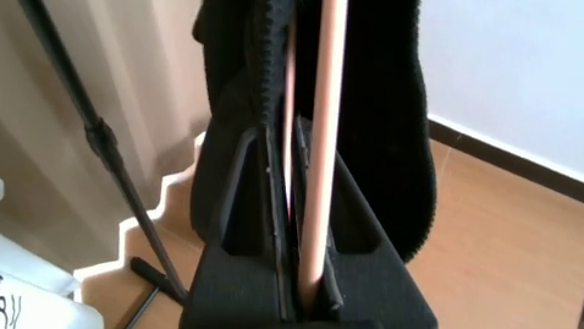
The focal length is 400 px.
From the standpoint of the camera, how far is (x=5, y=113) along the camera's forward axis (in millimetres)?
594

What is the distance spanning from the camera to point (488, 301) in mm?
1246

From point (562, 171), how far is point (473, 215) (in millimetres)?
373

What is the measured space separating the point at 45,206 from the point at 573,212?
161.4 cm

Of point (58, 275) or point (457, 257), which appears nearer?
point (58, 275)

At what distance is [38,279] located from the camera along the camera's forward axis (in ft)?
2.251

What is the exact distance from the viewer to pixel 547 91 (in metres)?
1.303

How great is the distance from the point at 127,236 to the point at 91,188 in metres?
0.365

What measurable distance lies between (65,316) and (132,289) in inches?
20.29

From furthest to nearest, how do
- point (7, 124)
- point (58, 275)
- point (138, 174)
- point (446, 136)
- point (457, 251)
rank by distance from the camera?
point (446, 136) > point (457, 251) > point (138, 174) > point (58, 275) > point (7, 124)

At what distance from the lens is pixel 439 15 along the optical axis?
1269 mm

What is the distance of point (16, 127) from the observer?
626mm

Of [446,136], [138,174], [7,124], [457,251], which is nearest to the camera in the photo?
[7,124]

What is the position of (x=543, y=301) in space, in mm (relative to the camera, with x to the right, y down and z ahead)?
(736, 403, 1255)

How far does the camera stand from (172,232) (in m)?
1.297

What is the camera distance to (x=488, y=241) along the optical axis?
136.7 centimetres

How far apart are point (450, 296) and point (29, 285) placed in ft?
3.664

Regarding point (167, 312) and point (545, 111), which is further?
point (545, 111)

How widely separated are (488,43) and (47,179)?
1270mm

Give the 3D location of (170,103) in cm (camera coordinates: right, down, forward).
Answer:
(-34.6, -17.4, 110.4)

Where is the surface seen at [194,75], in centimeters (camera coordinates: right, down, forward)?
(-29.0, -26.7, 116.3)

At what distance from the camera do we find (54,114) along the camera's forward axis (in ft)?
2.414

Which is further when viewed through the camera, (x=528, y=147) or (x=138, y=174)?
(x=528, y=147)
